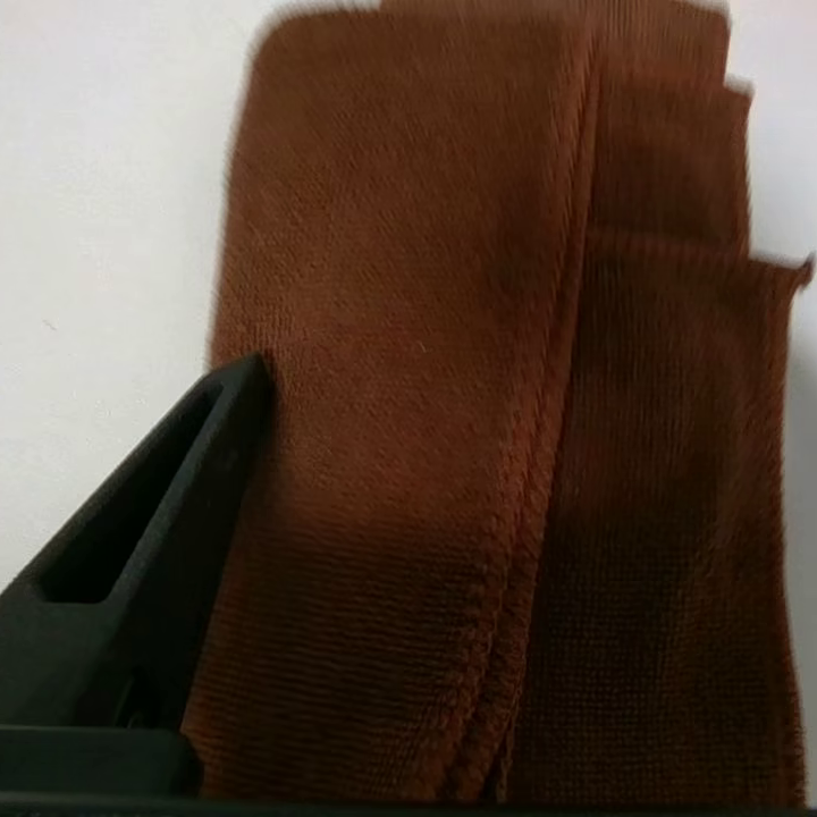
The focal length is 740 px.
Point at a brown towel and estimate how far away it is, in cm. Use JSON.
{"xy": [499, 631], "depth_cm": 10.2}
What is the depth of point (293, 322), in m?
0.12
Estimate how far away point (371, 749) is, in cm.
9.6
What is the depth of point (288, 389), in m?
0.11
